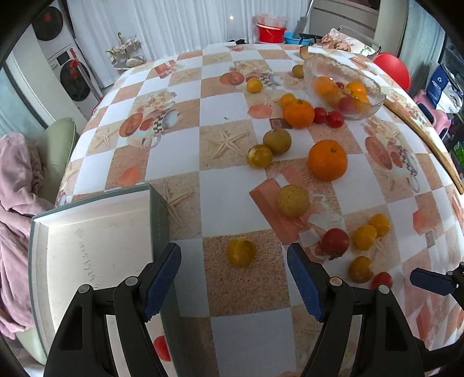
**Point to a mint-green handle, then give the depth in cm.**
I don't see the mint-green handle anywhere in the frame.

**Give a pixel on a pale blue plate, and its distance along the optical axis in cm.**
I don't see any pale blue plate in this image.

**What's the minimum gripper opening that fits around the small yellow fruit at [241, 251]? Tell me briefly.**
Around 2.1 centimeters across.

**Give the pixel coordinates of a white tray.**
[87, 246]

